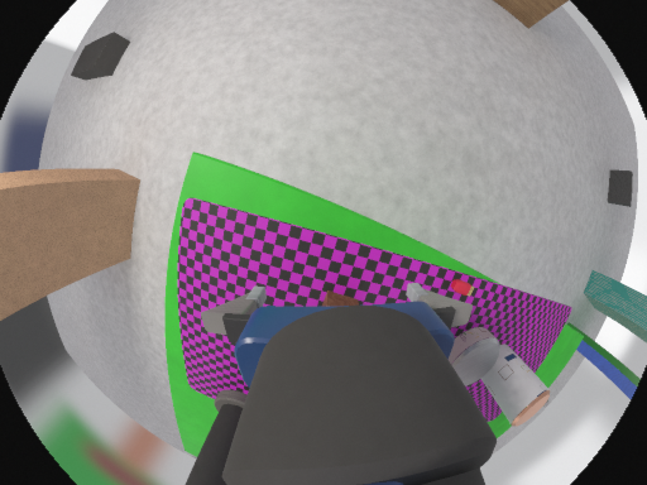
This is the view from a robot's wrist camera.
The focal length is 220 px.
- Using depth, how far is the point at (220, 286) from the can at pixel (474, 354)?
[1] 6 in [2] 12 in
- 2
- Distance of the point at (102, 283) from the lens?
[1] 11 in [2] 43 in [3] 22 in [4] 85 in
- 2
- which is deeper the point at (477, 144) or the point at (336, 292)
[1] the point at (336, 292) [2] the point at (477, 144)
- 2
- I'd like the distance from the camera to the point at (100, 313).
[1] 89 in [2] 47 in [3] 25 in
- 2
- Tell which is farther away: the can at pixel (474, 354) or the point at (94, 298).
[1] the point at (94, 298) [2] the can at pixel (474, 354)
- 1
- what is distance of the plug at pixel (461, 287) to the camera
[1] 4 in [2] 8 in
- 2
